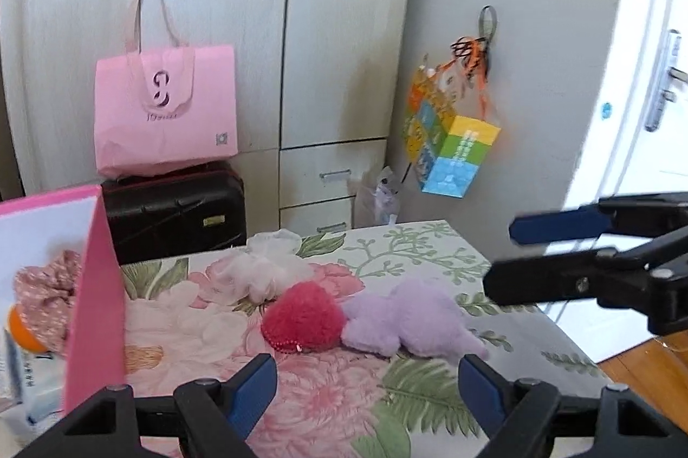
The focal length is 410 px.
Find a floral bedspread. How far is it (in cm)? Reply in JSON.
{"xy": [345, 410], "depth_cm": 27.9}
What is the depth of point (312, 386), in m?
0.293
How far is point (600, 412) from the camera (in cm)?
7.6
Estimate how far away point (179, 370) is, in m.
0.284
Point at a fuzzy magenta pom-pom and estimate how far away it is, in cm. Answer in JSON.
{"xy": [306, 320], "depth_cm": 30.4}
